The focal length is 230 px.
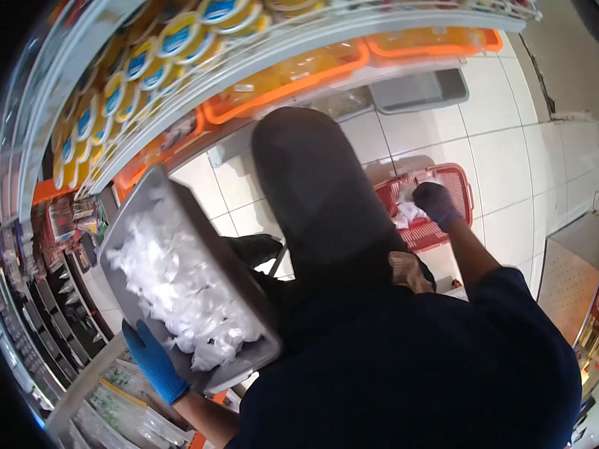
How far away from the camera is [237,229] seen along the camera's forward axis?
108.8 cm

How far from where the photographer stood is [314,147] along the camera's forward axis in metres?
0.352

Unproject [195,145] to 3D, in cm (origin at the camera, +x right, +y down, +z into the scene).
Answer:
(-25.3, -18.4, 48.6)

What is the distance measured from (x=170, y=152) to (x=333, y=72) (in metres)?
0.360

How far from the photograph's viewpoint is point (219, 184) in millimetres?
1039

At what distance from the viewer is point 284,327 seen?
444 millimetres

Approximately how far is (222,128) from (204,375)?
0.562 m

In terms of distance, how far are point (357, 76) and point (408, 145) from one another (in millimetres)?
538

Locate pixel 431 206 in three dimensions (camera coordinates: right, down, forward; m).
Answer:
(0.333, -0.047, 0.512)

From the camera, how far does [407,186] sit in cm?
61.5

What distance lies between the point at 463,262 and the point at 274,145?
46.5 cm

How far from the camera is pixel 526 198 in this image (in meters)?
0.750

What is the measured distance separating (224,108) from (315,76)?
0.195 meters

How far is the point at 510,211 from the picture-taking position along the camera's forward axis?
2.625 ft

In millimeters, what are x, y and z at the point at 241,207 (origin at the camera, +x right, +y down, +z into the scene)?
(-268, -80, 1042)

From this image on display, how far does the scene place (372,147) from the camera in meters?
0.871

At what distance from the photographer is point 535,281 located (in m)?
0.820
